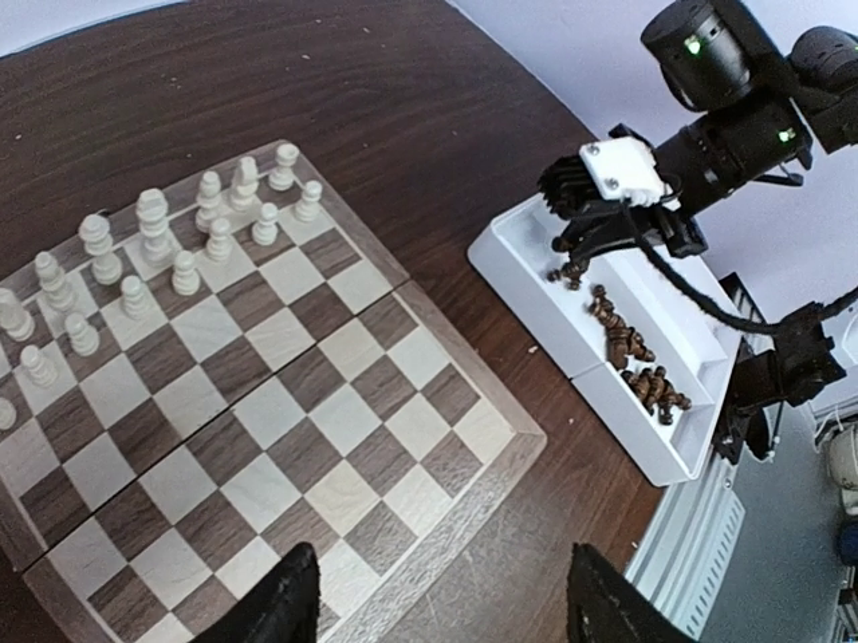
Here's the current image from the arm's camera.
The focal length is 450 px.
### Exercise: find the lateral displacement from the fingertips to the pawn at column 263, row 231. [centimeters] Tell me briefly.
Approximately 10.9 cm left.

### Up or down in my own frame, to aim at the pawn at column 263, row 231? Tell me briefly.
Up.

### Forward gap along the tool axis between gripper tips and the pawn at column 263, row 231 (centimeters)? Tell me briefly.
I'd say 18.9 cm.

